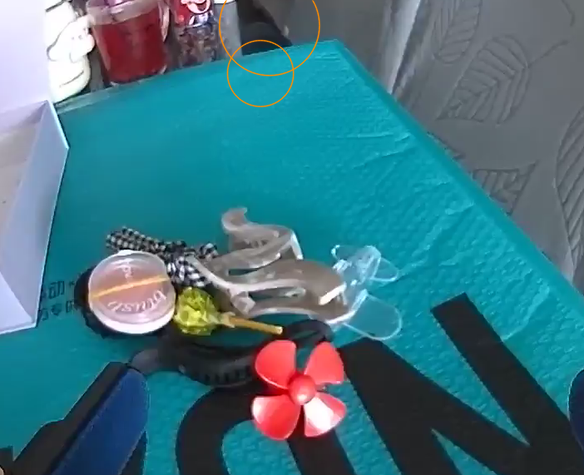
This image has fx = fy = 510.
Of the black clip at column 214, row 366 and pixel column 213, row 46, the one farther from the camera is pixel column 213, row 46.
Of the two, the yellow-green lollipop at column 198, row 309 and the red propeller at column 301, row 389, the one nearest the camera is the red propeller.
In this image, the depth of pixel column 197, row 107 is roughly 49cm.
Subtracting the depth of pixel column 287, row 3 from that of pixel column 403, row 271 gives -268cm.
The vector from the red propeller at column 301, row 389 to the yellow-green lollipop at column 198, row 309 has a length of 8cm.
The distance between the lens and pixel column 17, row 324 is 31cm.
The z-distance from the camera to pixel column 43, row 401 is 27cm.
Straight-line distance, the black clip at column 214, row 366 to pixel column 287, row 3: 313cm.
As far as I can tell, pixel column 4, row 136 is 44cm from the camera.
